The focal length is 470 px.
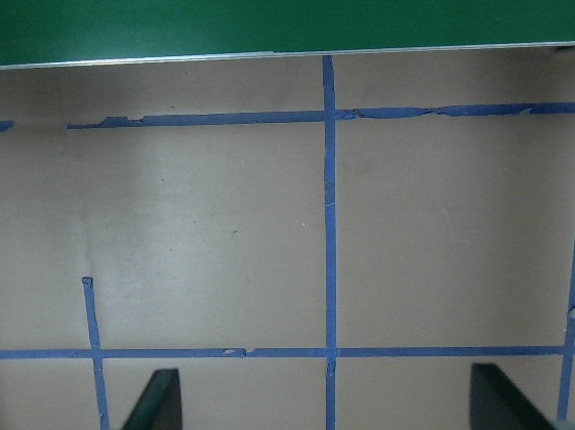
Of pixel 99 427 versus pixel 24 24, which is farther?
pixel 99 427

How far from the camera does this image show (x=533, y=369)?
0.491 meters

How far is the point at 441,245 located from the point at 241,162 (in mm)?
212

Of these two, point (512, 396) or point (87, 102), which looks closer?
point (512, 396)

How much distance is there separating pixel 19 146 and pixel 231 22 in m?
0.253

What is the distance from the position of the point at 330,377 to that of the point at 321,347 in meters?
0.035

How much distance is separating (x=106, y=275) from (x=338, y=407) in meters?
0.281

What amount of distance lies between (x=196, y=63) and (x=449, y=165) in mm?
257

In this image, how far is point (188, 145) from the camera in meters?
0.455

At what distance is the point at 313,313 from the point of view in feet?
1.600

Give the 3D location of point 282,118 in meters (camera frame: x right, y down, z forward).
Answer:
(-0.005, -0.092, 0.446)

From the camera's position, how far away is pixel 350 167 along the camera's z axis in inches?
17.86

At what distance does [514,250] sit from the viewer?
465mm

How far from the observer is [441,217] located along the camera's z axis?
0.461 metres

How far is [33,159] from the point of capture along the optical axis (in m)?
0.464

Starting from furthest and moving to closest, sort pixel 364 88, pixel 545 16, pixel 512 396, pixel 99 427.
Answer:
pixel 99 427, pixel 364 88, pixel 545 16, pixel 512 396

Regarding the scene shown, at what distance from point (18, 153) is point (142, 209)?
13.2cm

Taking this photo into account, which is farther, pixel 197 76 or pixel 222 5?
pixel 197 76

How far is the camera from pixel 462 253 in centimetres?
46.8

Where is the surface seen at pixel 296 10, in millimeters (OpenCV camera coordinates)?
(7, -156, 358)

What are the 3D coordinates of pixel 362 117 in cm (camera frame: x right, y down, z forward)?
(7.0, -9.2, 44.3)

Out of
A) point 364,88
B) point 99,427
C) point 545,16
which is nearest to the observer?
point 545,16

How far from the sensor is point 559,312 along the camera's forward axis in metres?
0.477
